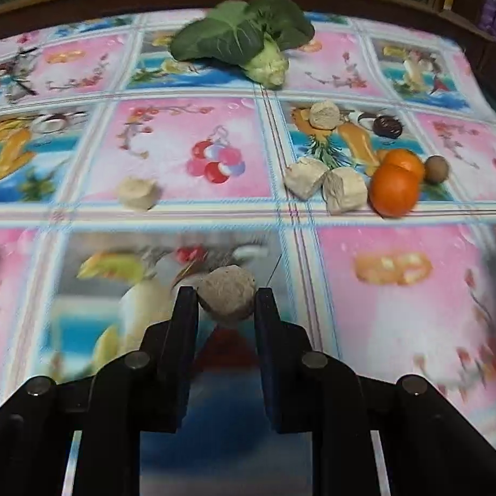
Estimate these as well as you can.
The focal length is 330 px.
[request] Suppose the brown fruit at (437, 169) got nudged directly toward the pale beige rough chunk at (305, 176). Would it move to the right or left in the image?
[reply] Left
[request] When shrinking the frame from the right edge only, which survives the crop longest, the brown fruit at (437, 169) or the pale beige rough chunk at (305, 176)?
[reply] The pale beige rough chunk
